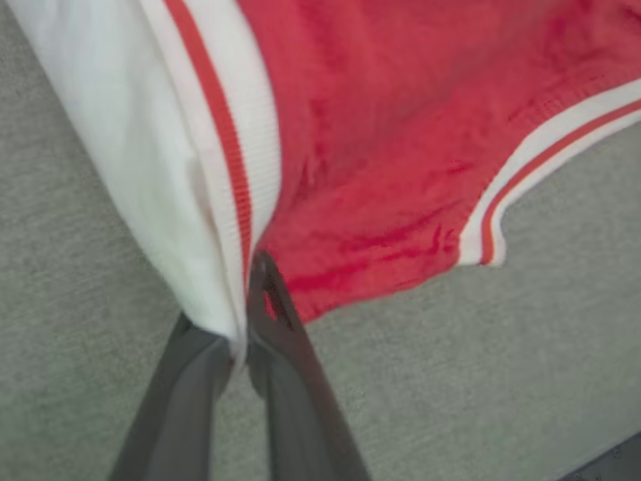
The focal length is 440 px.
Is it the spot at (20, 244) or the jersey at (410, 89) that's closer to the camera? the spot at (20, 244)
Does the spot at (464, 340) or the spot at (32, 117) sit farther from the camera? the spot at (464, 340)
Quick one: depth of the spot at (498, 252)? 16.5 cm
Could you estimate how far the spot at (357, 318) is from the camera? 14.9 cm
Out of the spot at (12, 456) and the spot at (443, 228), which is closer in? the spot at (12, 456)
